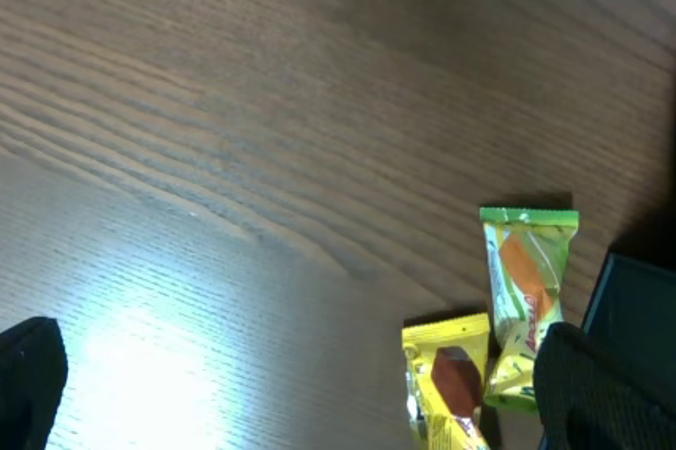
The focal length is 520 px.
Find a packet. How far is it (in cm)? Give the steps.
Location: (531, 235)
Opposite edges: (529, 209), (529, 411)
Size in the image = 411 - 209 = 202 px
True size ≈ 12.0 cm
Depth = focal length × true size / size in the image = 520 × 12.0 / 202 = 30.9 cm
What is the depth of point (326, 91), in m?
0.317
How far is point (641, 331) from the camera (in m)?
0.289
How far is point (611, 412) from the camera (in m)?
0.073
